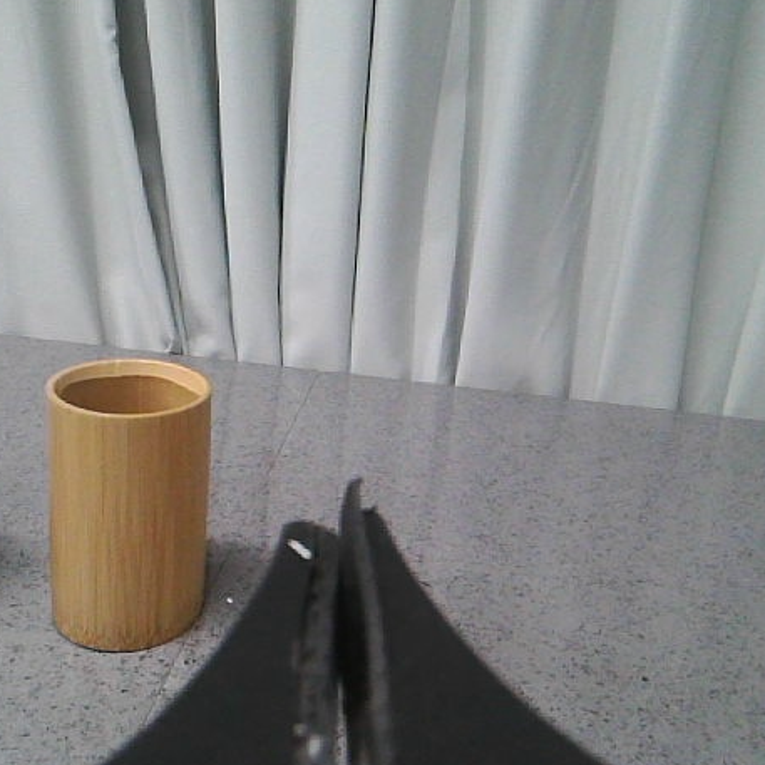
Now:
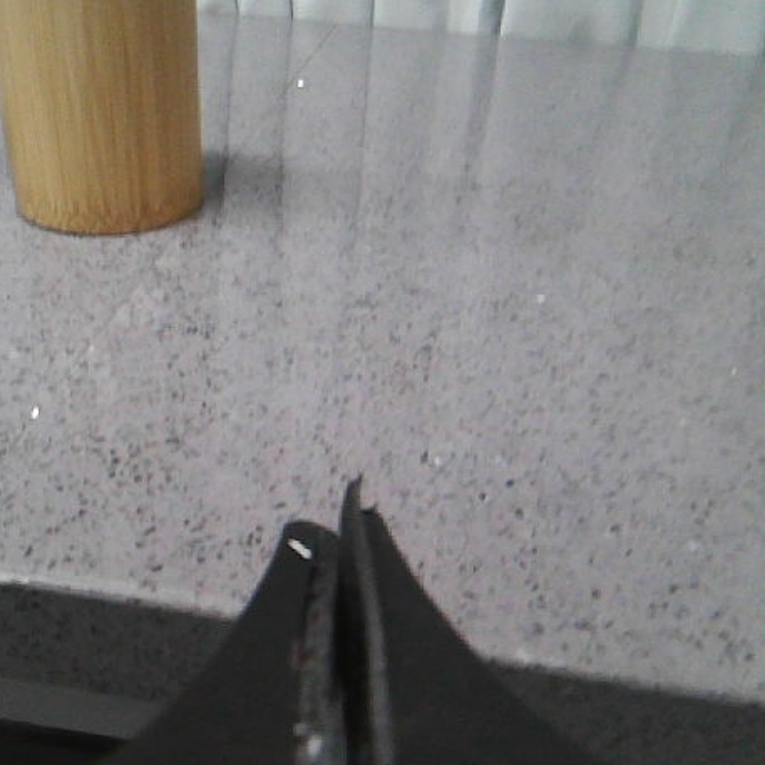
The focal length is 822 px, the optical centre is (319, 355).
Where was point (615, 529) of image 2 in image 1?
out of view
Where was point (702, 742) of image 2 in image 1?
out of view
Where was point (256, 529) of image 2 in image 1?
out of view
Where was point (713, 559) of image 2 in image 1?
out of view
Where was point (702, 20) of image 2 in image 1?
[622, 382]
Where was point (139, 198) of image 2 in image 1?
[154, 621]
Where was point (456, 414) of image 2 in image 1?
out of view
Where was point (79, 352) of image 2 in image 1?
out of view
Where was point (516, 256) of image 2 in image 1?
hidden
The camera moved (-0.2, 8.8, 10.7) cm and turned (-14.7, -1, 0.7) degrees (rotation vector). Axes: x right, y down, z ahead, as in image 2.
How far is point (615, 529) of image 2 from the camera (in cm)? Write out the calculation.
In image 1: out of view, so can't triangulate
Depth ≈ 20.8 cm
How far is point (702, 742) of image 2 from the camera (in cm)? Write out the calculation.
In image 1: out of view, so can't triangulate
Depth ≈ 17.5 cm
